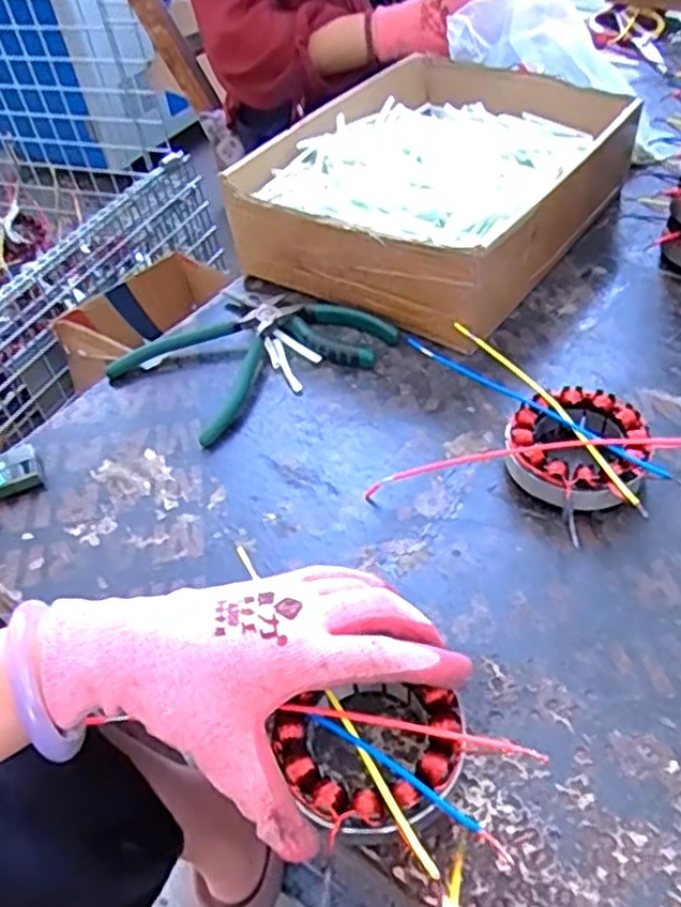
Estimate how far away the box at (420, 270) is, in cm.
67.3
